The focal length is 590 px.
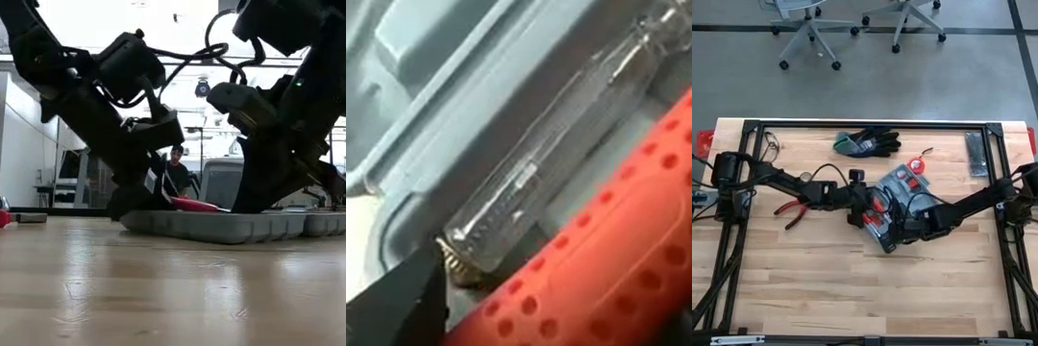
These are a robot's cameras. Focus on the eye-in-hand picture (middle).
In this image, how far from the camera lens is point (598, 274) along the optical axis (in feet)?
0.26

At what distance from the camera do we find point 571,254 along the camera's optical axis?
8.2 centimetres

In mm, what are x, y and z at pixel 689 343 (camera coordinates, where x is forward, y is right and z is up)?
(78, 22, -22)

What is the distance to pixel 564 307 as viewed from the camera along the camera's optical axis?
0.08 meters

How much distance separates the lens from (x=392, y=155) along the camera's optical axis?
12.1 centimetres

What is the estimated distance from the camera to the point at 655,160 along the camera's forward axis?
0.08 metres

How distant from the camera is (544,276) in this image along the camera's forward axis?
82 millimetres

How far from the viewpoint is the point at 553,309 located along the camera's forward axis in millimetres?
80

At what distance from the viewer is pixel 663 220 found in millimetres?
80

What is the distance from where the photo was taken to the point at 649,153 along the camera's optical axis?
8.5 cm
